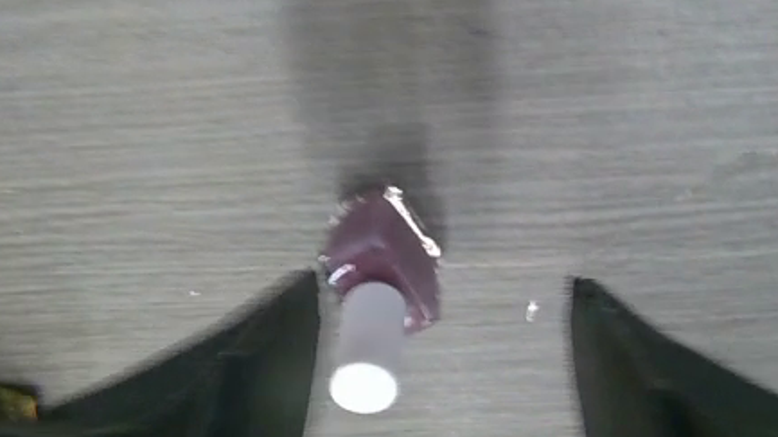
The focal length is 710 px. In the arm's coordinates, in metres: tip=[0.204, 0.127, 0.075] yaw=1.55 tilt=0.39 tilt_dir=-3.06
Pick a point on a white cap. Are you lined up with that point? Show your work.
White cap: pixel (372, 321)
Spot straight below the gripper: (457, 169)
Gap right in the image ≈ -0.018 m
Gap up in the image ≈ -0.017 m
Image right, in the arm's axes = (cos(yaw), sin(yaw)) = (cos(1.55), sin(1.55)) = (0.021, 1.000)
Image up, in the arm's axes = (-sin(yaw), cos(yaw)) = (-1.000, 0.021)
Move = gap right × image right + gap up × image up = -0.018 × (0.021, 1.000) + (-0.017) × (-1.000, 0.021) = (0.017, -0.018) m
Goal = tip + move = (0.204, 0.127) + (0.017, -0.018) = (0.221, 0.109) m
Length of the move = √(0.017² + (-0.018)²) = 0.025 m
Lined up (within 0.02 m)? 0.025 ≥ 0.02, so no
